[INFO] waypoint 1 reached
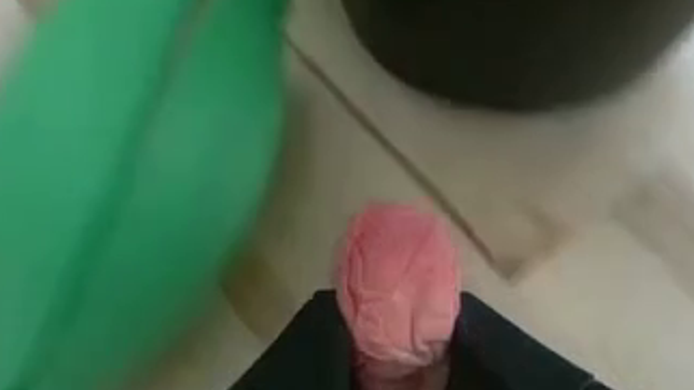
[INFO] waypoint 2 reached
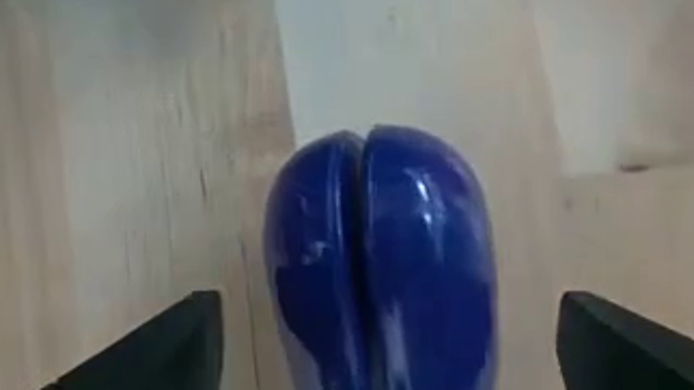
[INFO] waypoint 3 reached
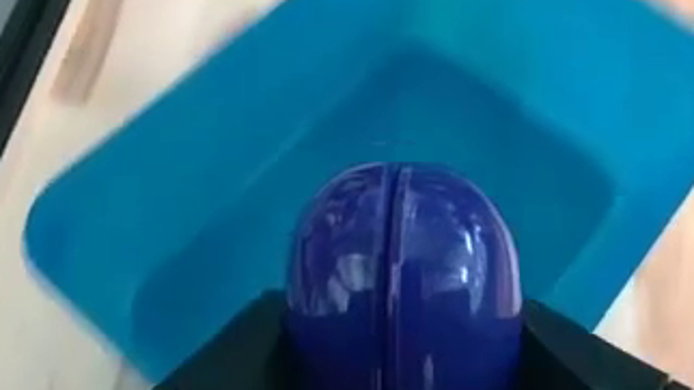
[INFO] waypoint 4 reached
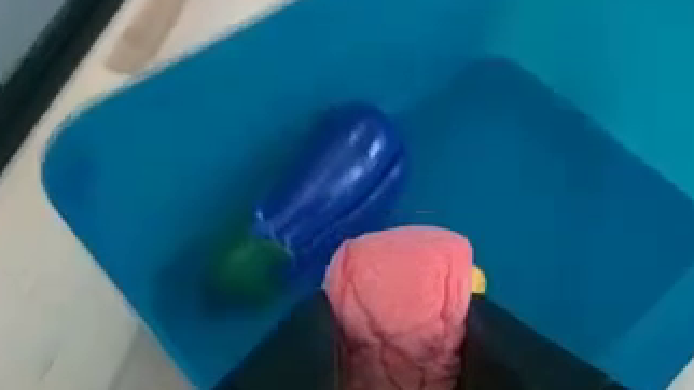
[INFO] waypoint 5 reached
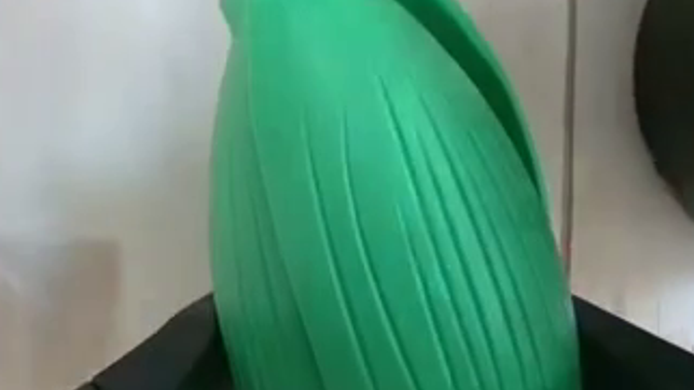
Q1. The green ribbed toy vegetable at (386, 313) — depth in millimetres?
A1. 72

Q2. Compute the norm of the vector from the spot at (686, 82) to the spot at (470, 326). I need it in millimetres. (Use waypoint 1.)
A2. 98

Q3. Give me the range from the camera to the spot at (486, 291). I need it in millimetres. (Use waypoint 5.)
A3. 73

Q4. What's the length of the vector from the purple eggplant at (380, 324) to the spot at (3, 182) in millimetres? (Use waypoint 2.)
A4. 82

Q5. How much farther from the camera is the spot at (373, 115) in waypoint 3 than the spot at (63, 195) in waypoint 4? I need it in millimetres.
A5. 120

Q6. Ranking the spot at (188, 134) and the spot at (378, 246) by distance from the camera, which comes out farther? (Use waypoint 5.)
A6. spot at (188, 134)

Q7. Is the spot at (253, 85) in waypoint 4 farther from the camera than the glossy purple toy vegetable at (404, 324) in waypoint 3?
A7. Yes

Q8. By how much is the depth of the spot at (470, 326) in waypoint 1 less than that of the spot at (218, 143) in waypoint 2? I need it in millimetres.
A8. 37

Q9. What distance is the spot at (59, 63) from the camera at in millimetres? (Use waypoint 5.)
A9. 127

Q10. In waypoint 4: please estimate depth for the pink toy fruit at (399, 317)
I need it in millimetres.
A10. 100

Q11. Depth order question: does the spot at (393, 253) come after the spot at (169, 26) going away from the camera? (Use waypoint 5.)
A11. No

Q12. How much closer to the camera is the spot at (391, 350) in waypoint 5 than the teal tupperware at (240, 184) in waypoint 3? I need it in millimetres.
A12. 180

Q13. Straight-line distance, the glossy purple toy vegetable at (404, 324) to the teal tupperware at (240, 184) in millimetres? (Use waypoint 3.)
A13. 181

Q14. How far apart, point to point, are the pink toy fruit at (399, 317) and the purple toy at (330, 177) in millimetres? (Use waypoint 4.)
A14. 100

